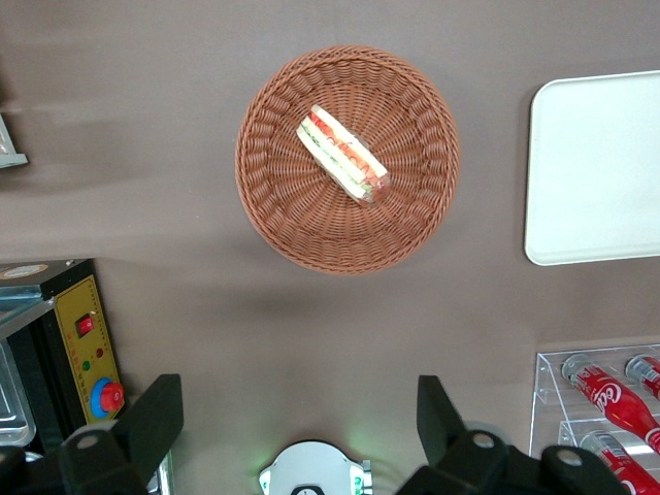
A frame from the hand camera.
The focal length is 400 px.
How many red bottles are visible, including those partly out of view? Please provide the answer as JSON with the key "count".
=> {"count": 3}
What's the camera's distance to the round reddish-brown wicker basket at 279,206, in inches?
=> Approximately 22.6 inches.
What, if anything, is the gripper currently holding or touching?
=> The gripper is not holding or touching anything.
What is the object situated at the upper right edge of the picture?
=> A white rectangular tray
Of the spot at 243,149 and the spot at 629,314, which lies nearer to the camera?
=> The spot at 243,149.
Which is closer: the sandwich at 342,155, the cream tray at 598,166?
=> The sandwich.
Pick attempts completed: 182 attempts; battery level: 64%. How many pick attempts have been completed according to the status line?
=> A total of 182 attempts have been completed.
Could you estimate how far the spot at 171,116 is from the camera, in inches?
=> Approximately 21.7 inches.
